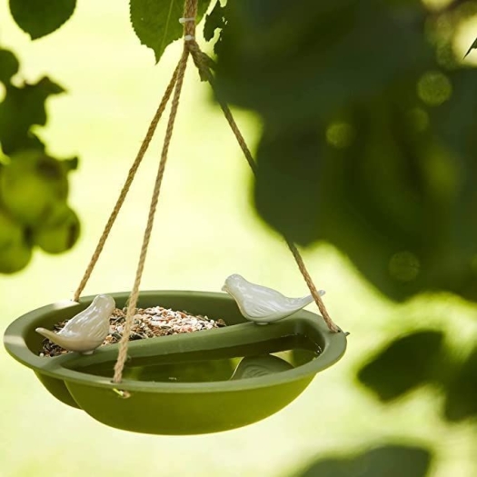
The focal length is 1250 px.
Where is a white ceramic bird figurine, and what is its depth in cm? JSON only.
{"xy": [263, 301], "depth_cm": 123.5}
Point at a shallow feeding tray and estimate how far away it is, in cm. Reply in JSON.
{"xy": [181, 351], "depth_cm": 115.5}
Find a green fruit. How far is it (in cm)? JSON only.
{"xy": [58, 231], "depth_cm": 144.7}
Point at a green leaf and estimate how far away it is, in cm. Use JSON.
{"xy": [402, 364], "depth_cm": 105.0}
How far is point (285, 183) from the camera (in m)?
0.861
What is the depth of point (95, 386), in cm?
104.6
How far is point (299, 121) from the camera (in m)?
0.872
